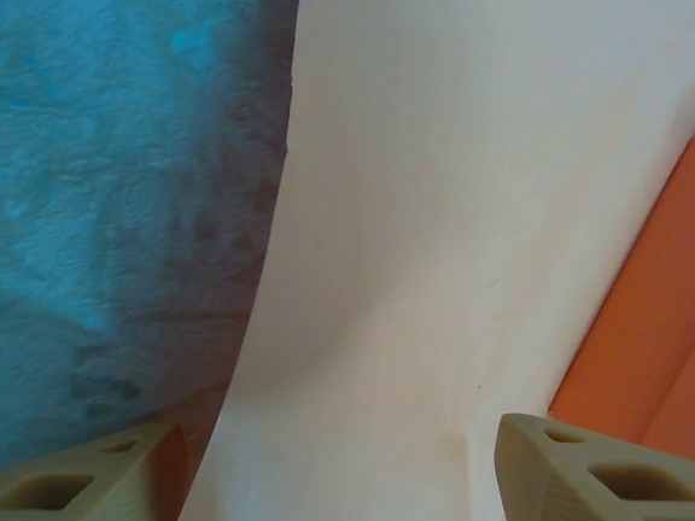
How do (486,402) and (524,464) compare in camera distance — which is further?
(486,402)

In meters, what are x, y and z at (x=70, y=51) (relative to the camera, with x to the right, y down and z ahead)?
(-0.040, -0.030, 0.066)

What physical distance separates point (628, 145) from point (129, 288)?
0.18 metres

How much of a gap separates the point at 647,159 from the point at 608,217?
0.096 feet

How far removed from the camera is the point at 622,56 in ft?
0.51

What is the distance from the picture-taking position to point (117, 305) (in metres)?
0.08

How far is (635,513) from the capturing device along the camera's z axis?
5.8cm

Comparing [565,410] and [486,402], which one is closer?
[486,402]

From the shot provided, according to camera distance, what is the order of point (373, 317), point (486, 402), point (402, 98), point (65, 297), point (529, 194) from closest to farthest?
point (65, 297), point (402, 98), point (373, 317), point (529, 194), point (486, 402)

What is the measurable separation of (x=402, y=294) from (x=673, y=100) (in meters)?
0.15

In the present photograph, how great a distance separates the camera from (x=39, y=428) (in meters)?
0.08

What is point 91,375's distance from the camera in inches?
3.32

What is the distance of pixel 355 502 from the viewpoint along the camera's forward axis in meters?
0.15

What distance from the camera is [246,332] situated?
0.335ft

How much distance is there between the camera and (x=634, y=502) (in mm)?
61

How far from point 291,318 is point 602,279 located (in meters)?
0.16

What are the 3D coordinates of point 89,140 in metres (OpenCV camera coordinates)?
(-0.040, -0.019, 0.071)

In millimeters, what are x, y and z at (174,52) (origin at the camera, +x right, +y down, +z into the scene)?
(-28, -33, 74)

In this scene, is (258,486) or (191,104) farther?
(258,486)

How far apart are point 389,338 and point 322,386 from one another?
2.4cm

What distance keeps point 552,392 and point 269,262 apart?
18.0cm

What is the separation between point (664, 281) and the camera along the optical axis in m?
0.21

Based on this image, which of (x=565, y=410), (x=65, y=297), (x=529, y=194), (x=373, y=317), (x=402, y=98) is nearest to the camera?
(x=65, y=297)
